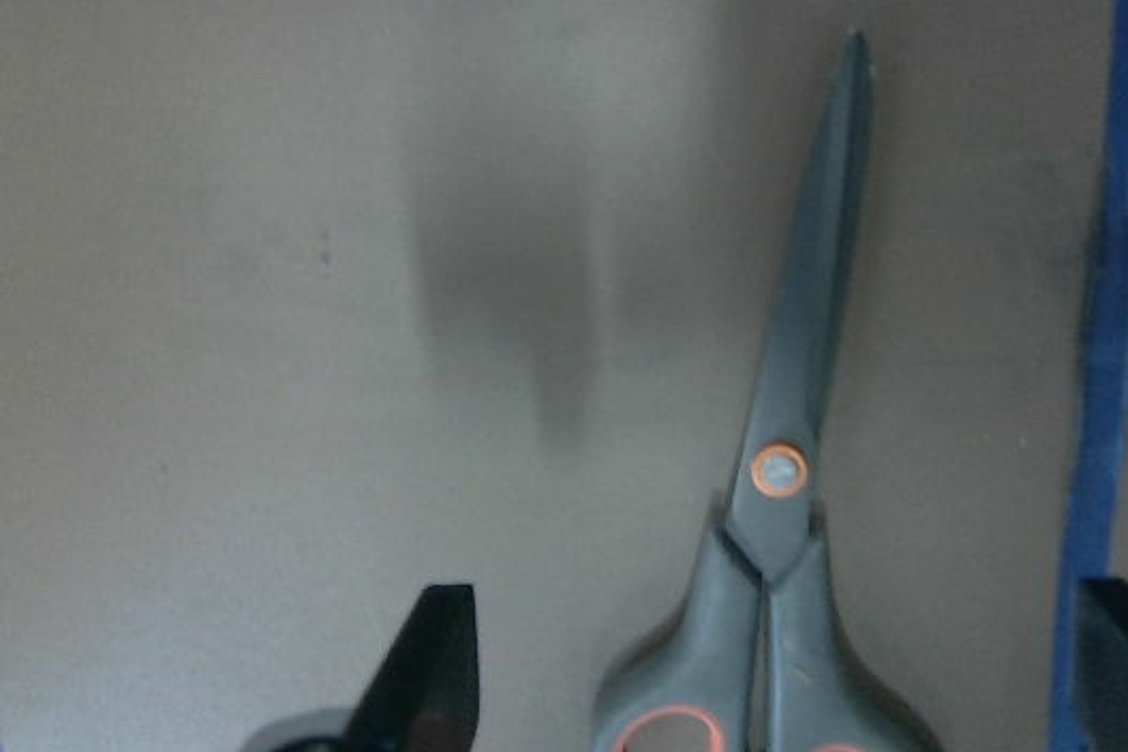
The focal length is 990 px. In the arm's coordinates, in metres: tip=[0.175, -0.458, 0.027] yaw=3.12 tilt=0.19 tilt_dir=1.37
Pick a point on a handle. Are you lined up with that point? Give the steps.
Handle: pixel (696, 675)
Spot straight below the gripper: (760, 495)
Offset right in the picture ≈ -0.013 m
Offset up in the picture ≈ -0.041 m
Picture right, in the arm's axes = (cos(yaw), sin(yaw)) = (cos(3.12), sin(3.12)) = (-1.000, 0.022)
Picture up, in the arm's axes = (-sin(yaw), cos(yaw)) = (-0.022, -1.000)
Move = offset right × picture right + offset up × picture up = -0.013 × (-1.000, 0.022) + (-0.041) × (-0.022, -1.000) = (0.014, 0.041) m
New position = tip + move = (0.175, -0.458) + (0.014, 0.041) = (0.189, -0.417) m
Distance to move = √(0.014² + 0.041²) = 0.043 m
Lined up (within 0.02 m)? 0.043 ≥ 0.02, so no
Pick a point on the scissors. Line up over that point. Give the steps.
Scissors: pixel (763, 558)
Spot straight below the gripper: (760, 495)
Offset right in the picture ≈ 0.000 m
Offset up in the picture ≈ -0.015 m
Picture right, in the arm's axes = (cos(yaw), sin(yaw)) = (cos(3.12), sin(3.12)) = (-1.000, 0.022)
Picture up, in the arm's axes = (-sin(yaw), cos(yaw)) = (-0.022, -1.000)
Move = offset right × picture right + offset up × picture up = 0.000 × (-1.000, 0.022) + (-0.015) × (-0.022, -1.000) = (0.000, 0.015) m
New position = tip + move = (0.175, -0.458) + (0.000, 0.015) = (0.175, -0.443) m
Distance to move = √(0.000² + 0.015²) = 0.015 m
Lined up before moving (within 0.02 m)? 0.015 < 0.02, so yes
